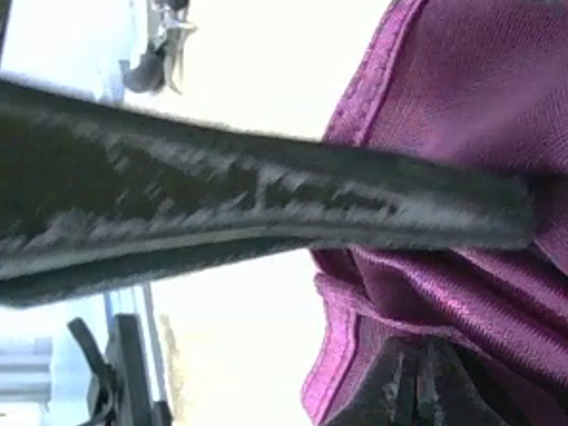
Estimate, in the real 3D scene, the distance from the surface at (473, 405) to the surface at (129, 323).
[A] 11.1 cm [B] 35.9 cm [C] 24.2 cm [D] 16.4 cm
B
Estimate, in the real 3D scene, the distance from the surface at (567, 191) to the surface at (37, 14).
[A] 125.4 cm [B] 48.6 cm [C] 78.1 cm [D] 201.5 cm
B
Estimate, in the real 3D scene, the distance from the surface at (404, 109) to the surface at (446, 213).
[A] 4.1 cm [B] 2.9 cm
A
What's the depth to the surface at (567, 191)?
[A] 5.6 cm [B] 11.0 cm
B
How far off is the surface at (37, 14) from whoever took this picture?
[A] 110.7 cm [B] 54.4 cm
B
